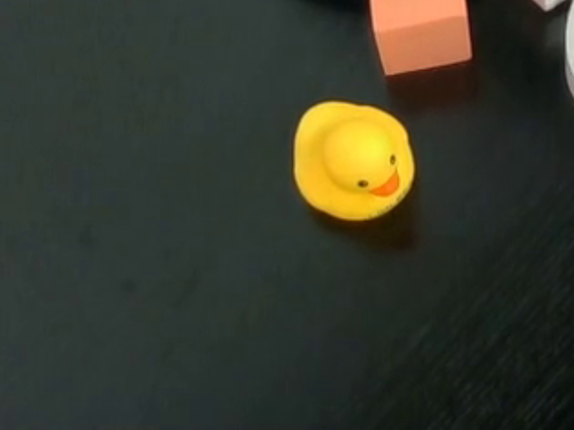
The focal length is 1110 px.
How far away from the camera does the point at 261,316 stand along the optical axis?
0.47 metres

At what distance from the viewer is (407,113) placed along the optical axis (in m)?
0.49

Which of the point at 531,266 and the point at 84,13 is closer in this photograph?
the point at 531,266

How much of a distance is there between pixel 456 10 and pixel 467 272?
4.34 inches

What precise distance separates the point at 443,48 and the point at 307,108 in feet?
0.21

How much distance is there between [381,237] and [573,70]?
0.10m

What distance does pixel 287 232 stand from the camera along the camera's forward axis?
480 millimetres

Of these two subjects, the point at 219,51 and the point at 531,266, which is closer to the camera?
the point at 531,266

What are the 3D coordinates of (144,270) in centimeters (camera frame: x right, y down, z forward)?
(-6.3, 2.5, 48.6)

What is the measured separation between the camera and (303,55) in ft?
1.71

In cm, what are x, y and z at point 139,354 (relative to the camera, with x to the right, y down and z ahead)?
(-6.3, 6.0, 46.9)

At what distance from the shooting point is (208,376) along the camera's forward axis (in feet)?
1.50

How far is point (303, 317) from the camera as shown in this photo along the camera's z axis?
46.1cm

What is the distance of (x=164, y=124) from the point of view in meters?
0.52

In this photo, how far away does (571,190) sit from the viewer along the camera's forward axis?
0.46m

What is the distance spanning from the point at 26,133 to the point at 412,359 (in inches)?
8.73

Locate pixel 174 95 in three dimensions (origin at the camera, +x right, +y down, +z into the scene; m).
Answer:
(-0.054, -0.057, 0.526)

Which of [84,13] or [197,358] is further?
[84,13]

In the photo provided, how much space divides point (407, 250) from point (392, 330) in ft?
0.12

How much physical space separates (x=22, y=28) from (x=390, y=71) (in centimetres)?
19.4

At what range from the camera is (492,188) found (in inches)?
18.47
